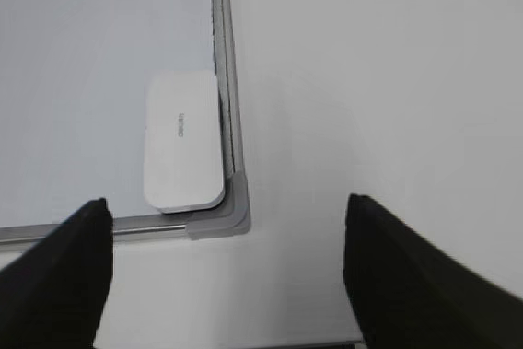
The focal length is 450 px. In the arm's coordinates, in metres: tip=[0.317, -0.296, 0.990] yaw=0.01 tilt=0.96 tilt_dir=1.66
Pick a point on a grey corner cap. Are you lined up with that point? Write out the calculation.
Grey corner cap: at (228, 215)
Where the gripper would land if lowered vertically: (256, 334)
Error right in the image: about -0.017 m
Error up in the image: about 0.081 m
Image right, in the arm's axes = (cos(yaw), sin(yaw)) = (cos(0.01), sin(0.01)) = (1.000, 0.010)
Image up, in the arm's axes = (-sin(yaw), cos(yaw)) = (-0.010, 1.000)
Move = error right * image right + error up * image up = -0.017 * (1.000, 0.010) + 0.081 * (-0.010, 1.000) = (-0.018, 0.081) m
New position = tip + move = (0.317, -0.296) + (-0.018, 0.081) = (0.299, -0.215) m
Length of the move = sqrt((-0.018)^2 + 0.081^2) = 0.083 m
Lined up (within 0.02 m)? 0.083 >= 0.02, so no
